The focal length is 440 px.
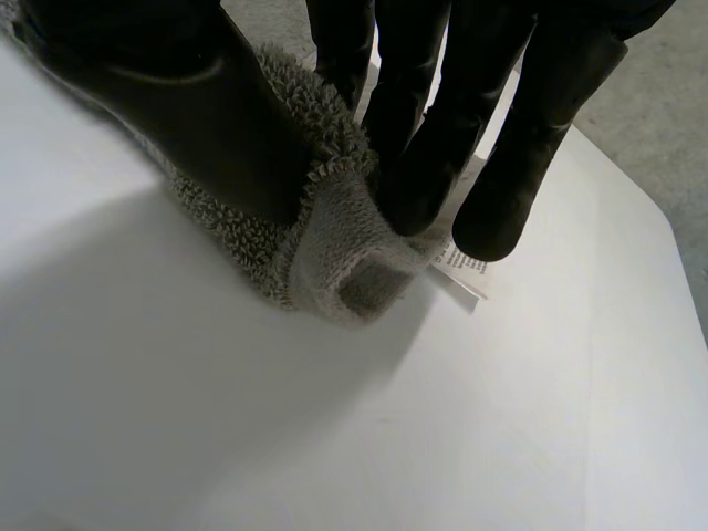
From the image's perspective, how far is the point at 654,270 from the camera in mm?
386

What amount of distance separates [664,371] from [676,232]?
0.405 meters

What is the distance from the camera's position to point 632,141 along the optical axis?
559 mm

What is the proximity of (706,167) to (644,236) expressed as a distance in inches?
7.78

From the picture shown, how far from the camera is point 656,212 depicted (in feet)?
1.760

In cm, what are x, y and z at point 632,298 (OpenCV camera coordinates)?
(20.3, 2.6, 31.1)

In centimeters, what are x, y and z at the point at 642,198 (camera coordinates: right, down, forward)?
(36.6, -7.9, 54.1)

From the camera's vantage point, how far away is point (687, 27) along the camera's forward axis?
486 millimetres

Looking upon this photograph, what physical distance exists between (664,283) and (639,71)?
0.297 meters

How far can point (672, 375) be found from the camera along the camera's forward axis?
278 millimetres

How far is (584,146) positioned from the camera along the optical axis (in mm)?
542

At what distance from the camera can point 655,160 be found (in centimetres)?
55.6

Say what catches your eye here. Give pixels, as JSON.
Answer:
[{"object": "small white printed label", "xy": [466, 266]}]

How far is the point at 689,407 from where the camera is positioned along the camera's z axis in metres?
0.268

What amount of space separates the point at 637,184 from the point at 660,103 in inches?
4.05
